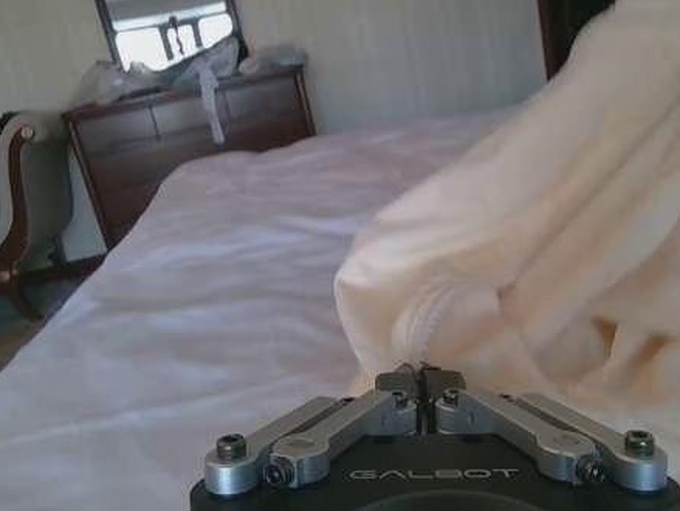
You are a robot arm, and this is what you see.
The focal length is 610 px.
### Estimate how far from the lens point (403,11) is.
That's 3.566 m.

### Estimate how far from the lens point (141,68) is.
That's 3.109 m.

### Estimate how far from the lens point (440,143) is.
That's 1.216 m.

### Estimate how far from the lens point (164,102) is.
That's 3.025 m.

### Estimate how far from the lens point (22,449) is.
That's 0.333 m.

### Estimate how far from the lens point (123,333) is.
That's 0.470 m.

